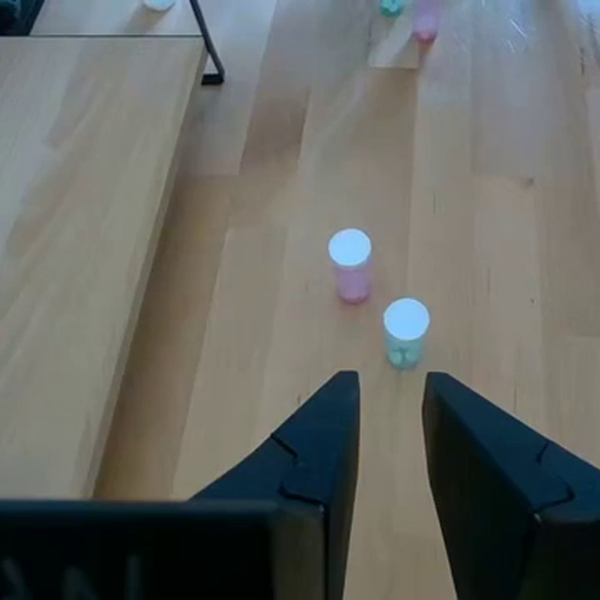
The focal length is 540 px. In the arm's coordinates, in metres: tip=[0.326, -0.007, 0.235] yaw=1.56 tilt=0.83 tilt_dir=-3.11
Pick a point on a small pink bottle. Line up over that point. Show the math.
Small pink bottle: pixel (349, 244)
Spot straight below the gripper: (384, 523)
Error right in the picture ~ -0.018 m
Error up in the picture ~ 0.157 m
Picture right, in the arm's axes = (cos(yaw), sin(yaw)) = (cos(1.56), sin(1.56)) = (0.011, 1.000)
Picture up, in the arm's axes = (-sin(yaw), cos(yaw)) = (-1.000, 0.011)
Move = error right * picture right + error up * picture up = -0.018 * (0.011, 1.000) + 0.157 * (-1.000, 0.011) = (-0.157, -0.016) m
New position = tip + move = (0.326, -0.007) + (-0.157, -0.016) = (0.169, -0.023) m
Length of the move = sqrt((-0.157)**2 + (-0.016)**2) = 0.158 m
Lined up to begin with (within 0.02 m)? 0.158 >= 0.02, so no
